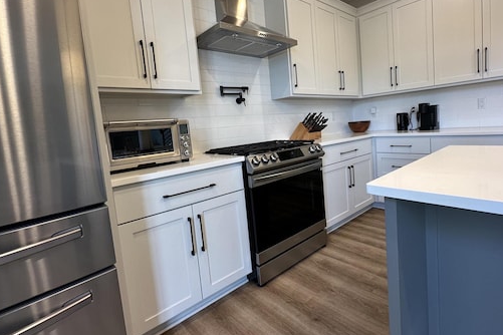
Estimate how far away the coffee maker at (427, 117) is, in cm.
315.4
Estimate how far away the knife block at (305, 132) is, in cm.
294.7
